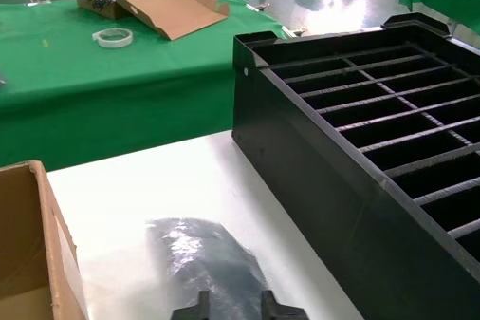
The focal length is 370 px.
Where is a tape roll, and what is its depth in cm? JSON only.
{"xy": [106, 40], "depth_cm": 89.5}
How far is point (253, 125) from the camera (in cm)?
50.1
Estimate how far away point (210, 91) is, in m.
0.872
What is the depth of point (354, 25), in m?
3.150
